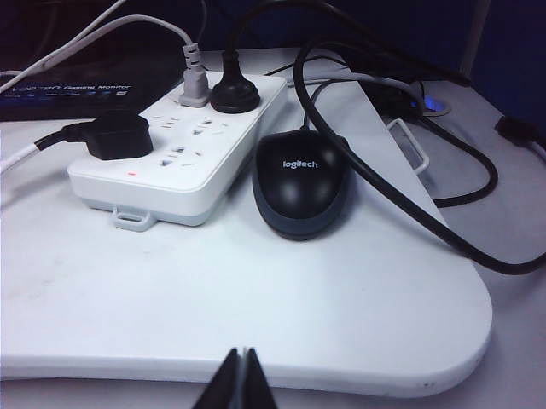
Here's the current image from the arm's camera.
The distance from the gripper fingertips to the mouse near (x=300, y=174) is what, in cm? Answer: 13.3
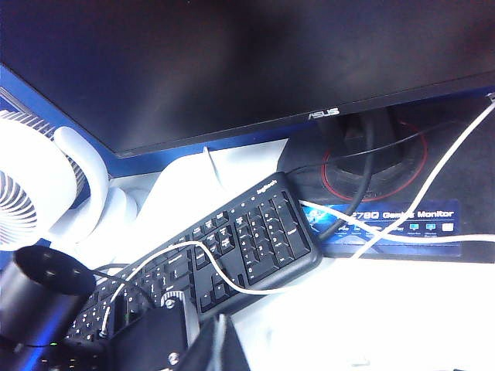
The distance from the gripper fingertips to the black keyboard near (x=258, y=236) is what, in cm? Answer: 30.9
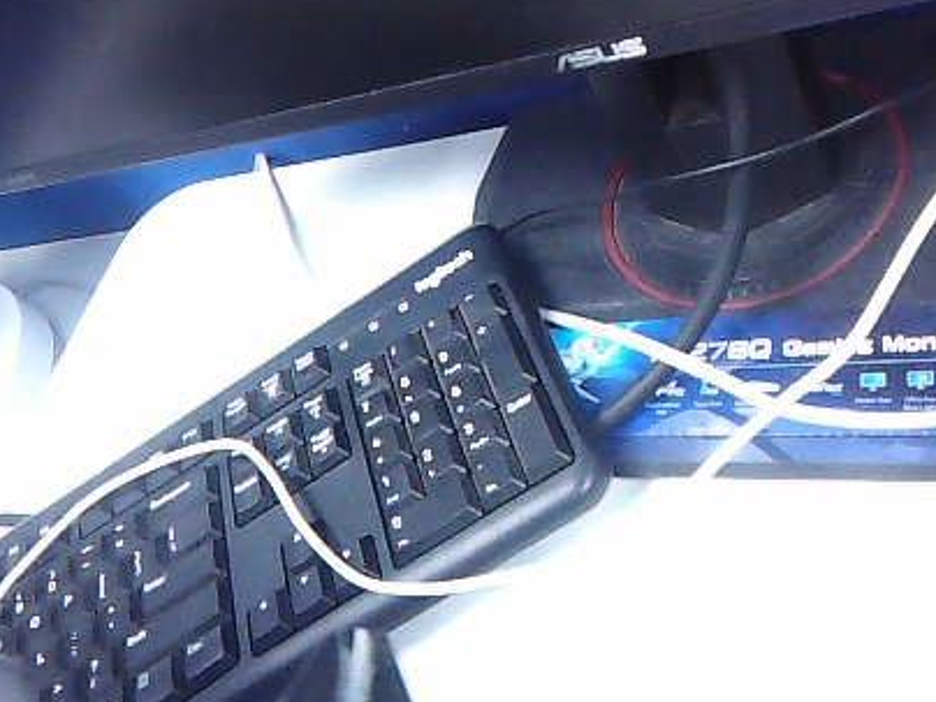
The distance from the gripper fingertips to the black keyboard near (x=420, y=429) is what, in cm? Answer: 30.8
